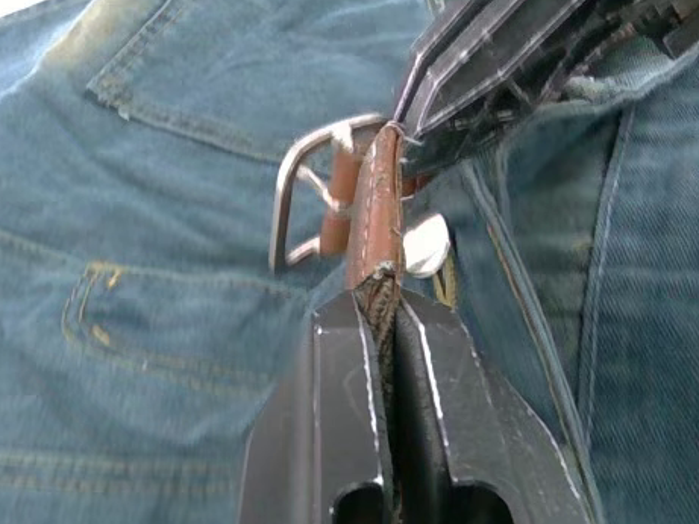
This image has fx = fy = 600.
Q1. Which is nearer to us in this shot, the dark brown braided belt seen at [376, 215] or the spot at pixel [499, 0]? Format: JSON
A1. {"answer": "dark brown braided belt seen at [376, 215]"}

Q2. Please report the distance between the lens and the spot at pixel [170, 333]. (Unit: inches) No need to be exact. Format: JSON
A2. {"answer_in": 9}

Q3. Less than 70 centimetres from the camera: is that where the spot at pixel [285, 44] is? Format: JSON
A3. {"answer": true}

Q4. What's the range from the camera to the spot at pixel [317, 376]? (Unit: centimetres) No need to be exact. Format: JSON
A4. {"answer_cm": 7}

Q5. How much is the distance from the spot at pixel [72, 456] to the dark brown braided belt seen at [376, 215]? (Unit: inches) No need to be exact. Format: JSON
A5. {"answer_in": 6}

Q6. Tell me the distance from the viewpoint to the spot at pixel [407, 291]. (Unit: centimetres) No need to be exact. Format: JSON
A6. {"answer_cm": 9}

